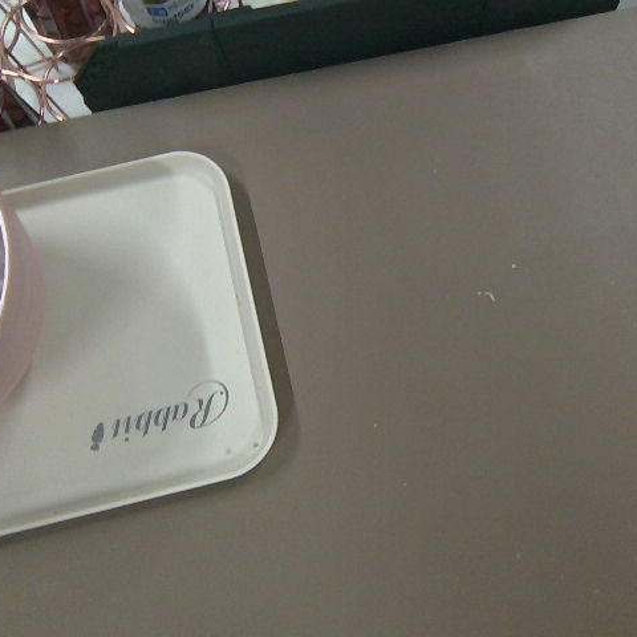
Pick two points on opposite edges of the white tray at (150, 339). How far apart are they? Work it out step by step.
True size ≈ 22.0 cm
Edges: (51, 180), (126, 504)
Size in the image = √((126 − 51)² + (504 − 180)²) = 333 px
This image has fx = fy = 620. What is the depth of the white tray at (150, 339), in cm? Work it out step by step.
Distance from the camera = focal length × true size / size in the image = 620 × 22.0 / 333 = 41.0 cm
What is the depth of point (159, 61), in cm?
43.9
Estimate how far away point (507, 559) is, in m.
0.361
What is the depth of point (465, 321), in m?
0.396
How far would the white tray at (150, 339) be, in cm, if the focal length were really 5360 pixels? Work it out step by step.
Distance from the camera = focal length × true size / size in the image = 5360 × 22.0 / 333 = 354.1 cm
